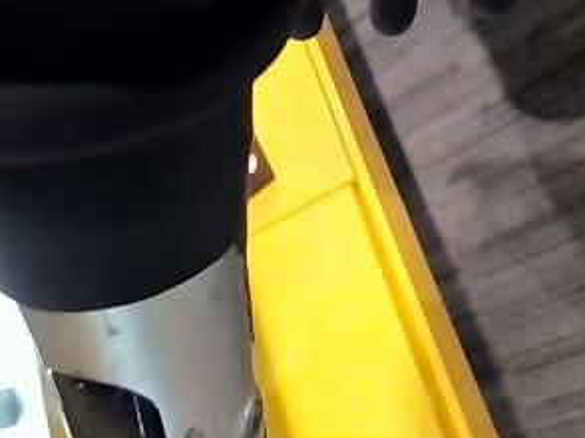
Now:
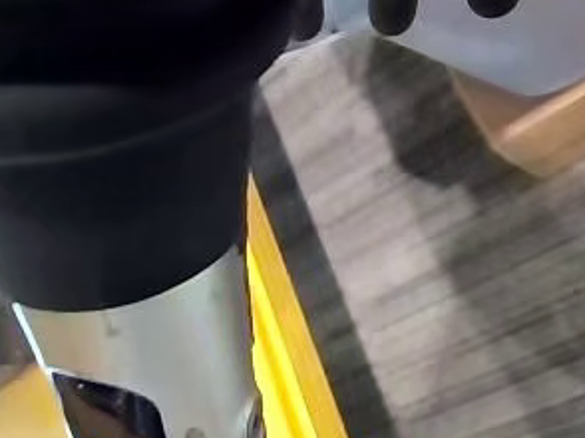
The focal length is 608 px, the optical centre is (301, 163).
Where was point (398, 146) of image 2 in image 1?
[510, 80]
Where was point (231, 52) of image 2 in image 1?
on the gripper
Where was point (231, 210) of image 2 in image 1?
on the gripper
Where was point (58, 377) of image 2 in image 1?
on the gripper
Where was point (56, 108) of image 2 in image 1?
on the gripper
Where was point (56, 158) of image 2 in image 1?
on the gripper
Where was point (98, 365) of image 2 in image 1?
on the gripper
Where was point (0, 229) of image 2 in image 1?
on the gripper
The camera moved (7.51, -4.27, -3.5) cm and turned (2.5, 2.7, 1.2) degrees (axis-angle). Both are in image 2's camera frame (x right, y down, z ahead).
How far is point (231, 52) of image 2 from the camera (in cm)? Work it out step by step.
Match in image 1: it moves with the camera, so can't triangulate
Depth by eye ~ 5.6 cm
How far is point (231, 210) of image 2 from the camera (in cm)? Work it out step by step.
Match in image 1: it moves with the camera, so can't triangulate
Depth by eye ~ 6.9 cm
